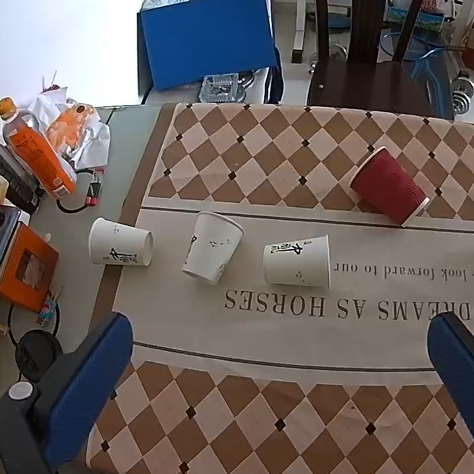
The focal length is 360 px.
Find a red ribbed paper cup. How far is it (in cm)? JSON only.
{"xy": [387, 187], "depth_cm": 52.6}
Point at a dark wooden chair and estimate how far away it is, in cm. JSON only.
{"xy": [369, 35], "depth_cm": 120.1}
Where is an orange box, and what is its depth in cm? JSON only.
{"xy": [10, 260], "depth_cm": 42.0}
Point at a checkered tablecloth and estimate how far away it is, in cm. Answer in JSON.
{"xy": [334, 398], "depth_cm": 43.1}
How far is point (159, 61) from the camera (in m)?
1.10
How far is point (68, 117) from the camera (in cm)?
64.7
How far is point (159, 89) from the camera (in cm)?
114.8
